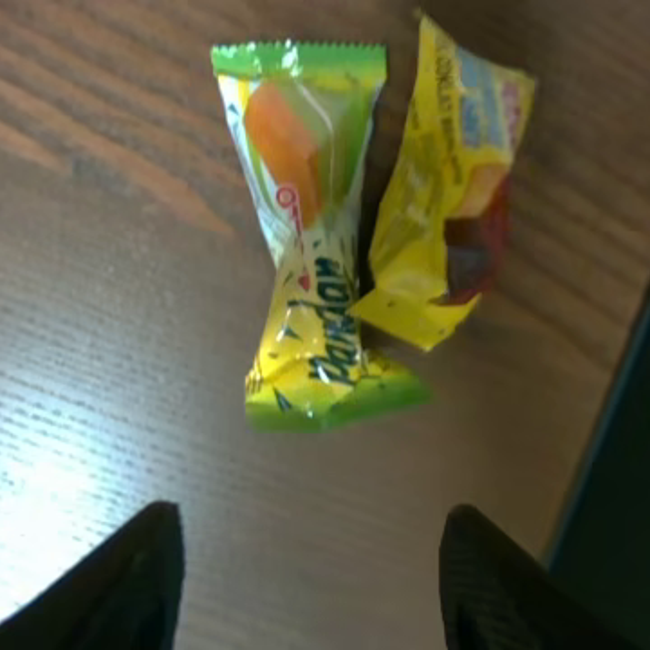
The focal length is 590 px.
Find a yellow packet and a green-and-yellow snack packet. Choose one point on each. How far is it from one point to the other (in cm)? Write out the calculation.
Yellow packet: at (441, 226), depth ≈ 18.4 cm
Green-and-yellow snack packet: at (297, 87), depth ≈ 18.6 cm
Difference across the image ≈ 6.3 cm
Depth difference = 18.6 - 18.4 = 0.2 cm
Straight-line distance = sqrt(difference across the image^2 + depth difference^2) = sqrt(6.3^2 + 0.2^2) = 6.3 cm
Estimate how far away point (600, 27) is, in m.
0.215
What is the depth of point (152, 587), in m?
0.079
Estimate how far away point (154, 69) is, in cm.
19.5
